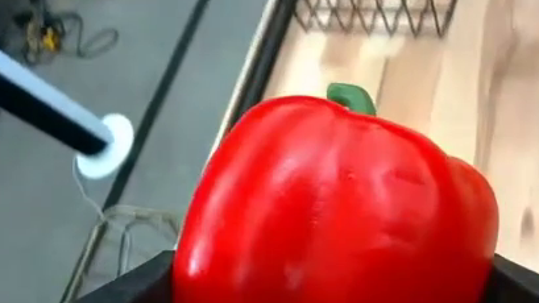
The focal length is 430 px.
From the wrist camera's point of view, how high or low is the red pepper at <334, 254> relative to the gripper's aim, in m? Answer in a sentence.
Seen from the wrist camera, the red pepper at <334, 254> sits off the gripper axis vertically, at 0.016 metres up.
